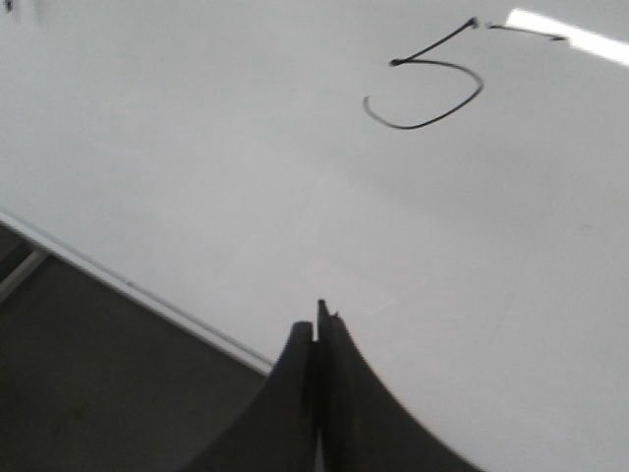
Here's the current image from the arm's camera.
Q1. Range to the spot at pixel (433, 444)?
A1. About 6.6 cm.

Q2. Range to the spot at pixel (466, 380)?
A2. About 41.7 cm.

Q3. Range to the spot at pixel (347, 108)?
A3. About 38.1 cm.

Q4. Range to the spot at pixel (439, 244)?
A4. About 38.7 cm.

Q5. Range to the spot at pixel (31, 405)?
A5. About 114.2 cm.

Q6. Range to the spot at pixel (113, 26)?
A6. About 43.7 cm.

